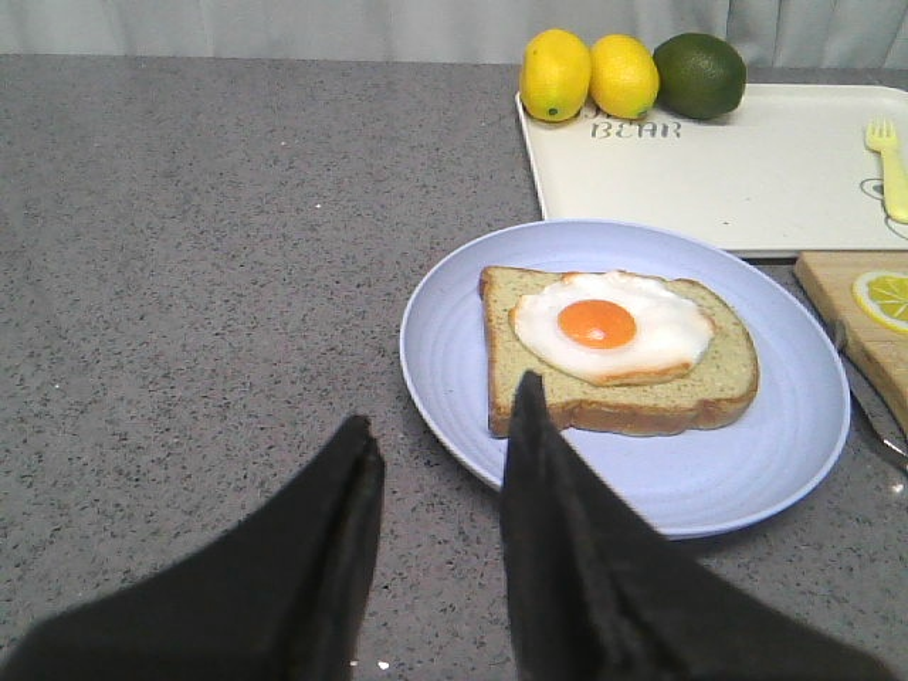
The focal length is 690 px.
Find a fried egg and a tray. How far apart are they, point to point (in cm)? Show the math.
Fried egg: pixel (613, 327), depth ≈ 36.1 cm
Tray: pixel (773, 178), depth ≈ 55.2 cm
Offset in the image plane ≈ 20.3 cm
Depth offset = 55.2 - 36.1 = 19.1 cm
Total distance = sqrt(offset in the image plane^2 + depth offset^2) = sqrt(20.3^2 + 19.1^2) = 27.9 cm
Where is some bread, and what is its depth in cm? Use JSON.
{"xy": [707, 397], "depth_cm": 34.3}
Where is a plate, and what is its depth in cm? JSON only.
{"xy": [698, 483], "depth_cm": 32.9}
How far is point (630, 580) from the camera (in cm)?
7.3
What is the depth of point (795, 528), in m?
0.32
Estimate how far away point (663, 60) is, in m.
0.61
